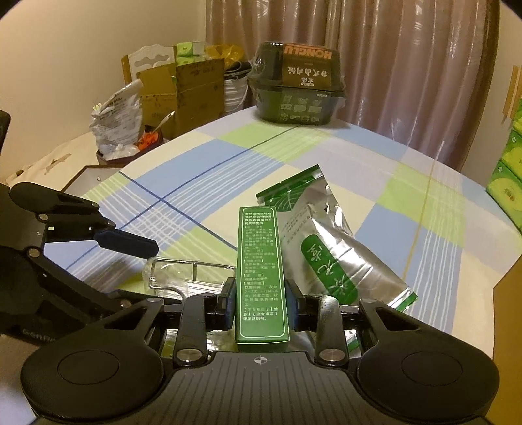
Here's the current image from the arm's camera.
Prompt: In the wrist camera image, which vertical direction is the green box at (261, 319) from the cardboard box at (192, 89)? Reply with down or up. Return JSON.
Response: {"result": "down"}

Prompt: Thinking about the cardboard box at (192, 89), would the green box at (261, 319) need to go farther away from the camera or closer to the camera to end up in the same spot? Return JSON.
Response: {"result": "farther"}

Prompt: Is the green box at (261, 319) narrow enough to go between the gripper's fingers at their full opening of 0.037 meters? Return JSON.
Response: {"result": true}

